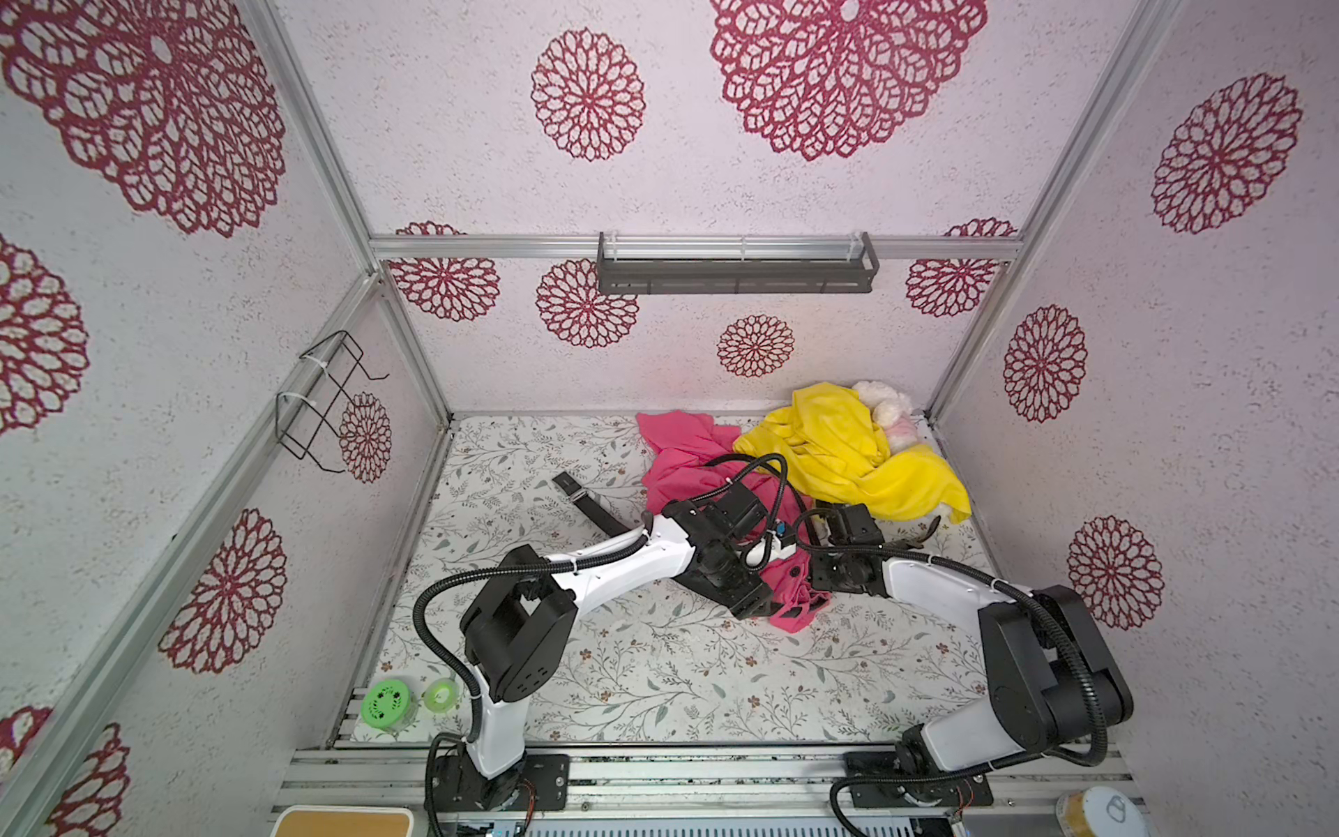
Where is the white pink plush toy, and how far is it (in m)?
(904, 427), 1.069 m
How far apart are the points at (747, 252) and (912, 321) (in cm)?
40.7
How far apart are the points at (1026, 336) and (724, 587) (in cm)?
75.7
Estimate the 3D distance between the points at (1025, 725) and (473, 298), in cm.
107.4
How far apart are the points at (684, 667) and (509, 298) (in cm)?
77.7
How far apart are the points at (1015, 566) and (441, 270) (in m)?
1.25
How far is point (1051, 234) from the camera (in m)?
0.91
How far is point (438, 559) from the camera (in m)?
0.99
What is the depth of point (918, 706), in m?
0.82
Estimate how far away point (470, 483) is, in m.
1.11
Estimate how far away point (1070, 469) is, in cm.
87.6
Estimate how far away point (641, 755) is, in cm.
78.9
